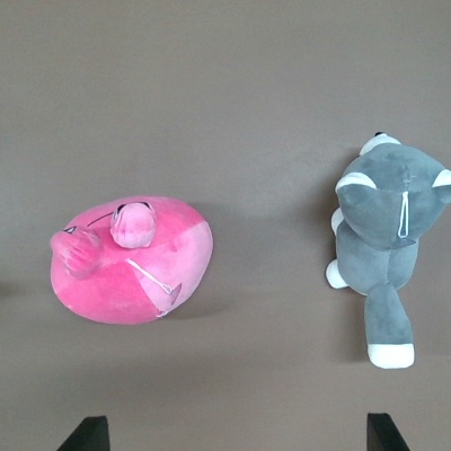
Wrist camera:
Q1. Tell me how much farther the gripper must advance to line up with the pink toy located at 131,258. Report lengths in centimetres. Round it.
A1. 28 centimetres.

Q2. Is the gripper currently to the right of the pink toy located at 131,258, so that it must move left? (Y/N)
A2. Y.

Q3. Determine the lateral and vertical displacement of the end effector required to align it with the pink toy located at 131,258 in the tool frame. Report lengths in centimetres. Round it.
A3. 12 centimetres left, 3 centimetres up.

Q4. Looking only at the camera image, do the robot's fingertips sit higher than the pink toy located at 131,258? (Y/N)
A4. N.

